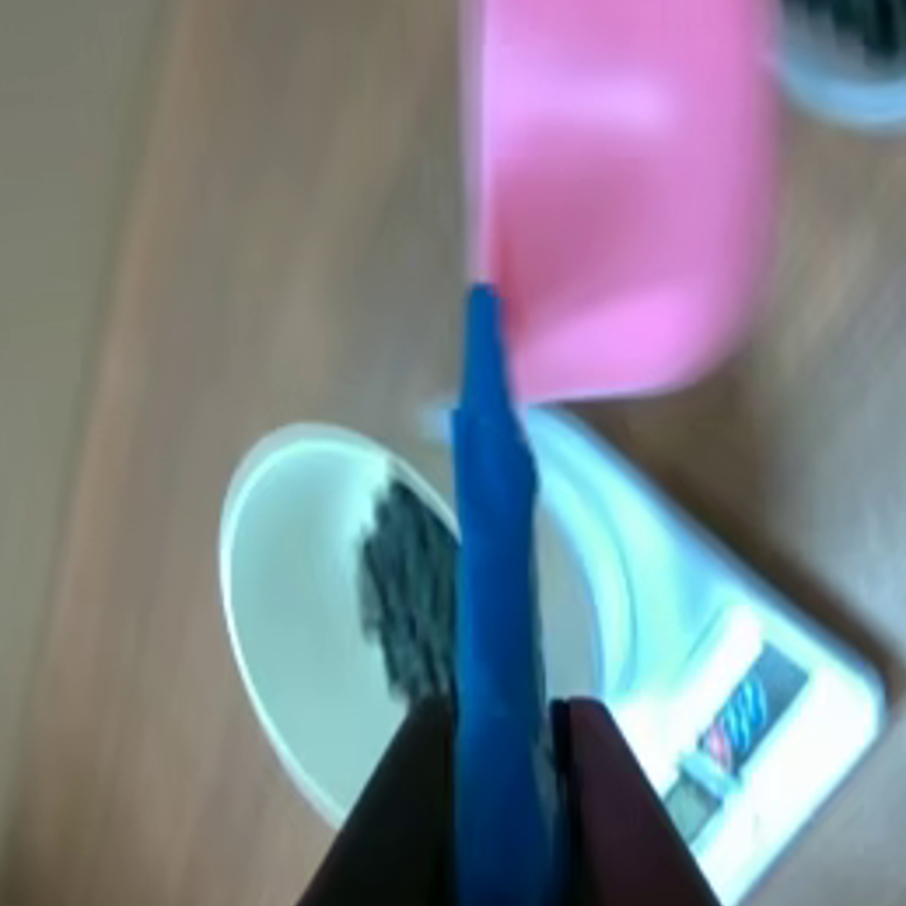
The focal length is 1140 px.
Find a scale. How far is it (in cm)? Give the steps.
Location: (743, 694)
Opposite edges: (578, 420), (814, 813)
Size in pixels = sqrt((814 - 578)^2 + (813 - 420)^2) = 458 px
True size ≈ 16.6 cm
Depth = focal length * true size / size in pixels = 1140 * 16.6 / 458 = 41.3 cm
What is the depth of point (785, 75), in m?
0.299
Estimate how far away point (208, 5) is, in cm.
56.8
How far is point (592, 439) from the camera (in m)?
0.441
